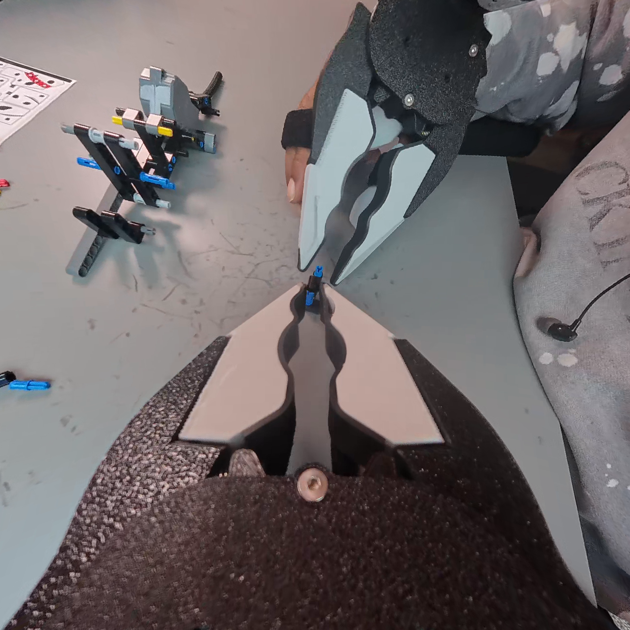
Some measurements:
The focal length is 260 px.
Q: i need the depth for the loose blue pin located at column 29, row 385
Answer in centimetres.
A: 14.4
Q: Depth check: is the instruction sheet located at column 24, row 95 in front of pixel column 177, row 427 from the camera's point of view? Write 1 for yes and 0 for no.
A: 0
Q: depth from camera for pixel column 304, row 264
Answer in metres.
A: 0.180
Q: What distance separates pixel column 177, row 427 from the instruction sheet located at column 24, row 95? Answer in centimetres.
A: 36.1
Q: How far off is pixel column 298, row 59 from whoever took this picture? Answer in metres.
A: 0.323
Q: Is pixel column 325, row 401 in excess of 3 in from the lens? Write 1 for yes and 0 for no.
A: 1
